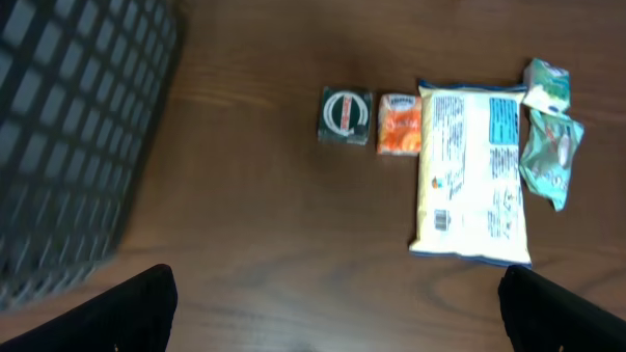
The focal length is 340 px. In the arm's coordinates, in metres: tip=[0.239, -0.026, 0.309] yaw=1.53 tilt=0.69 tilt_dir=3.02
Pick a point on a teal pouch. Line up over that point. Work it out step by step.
Teal pouch: at (556, 133)
Going straight down, the gripper lands at: (315, 255)
Offset right in the picture ~ 0.298 m
Offset up in the picture ~ 0.150 m
Picture right, in the arm's axes = (cos(yaw), sin(yaw)) = (cos(1.53), sin(1.53)) = (0.041, 0.999)
Picture up, in the arm's axes = (-sin(yaw), cos(yaw)) = (-0.999, 0.041)
Move = offset right * picture right + offset up * picture up = 0.298 * (0.041, 0.999) + 0.150 * (-0.999, 0.041) = (-0.138, 0.304) m
Target = tip + move = (0.239, -0.026) + (-0.138, 0.304) = (0.101, 0.278) m
Length of the move = sqrt((-0.138)**2 + 0.304**2) = 0.334 m
Lined up before moving (within 0.02 m)? 0.334 >= 0.02, so no
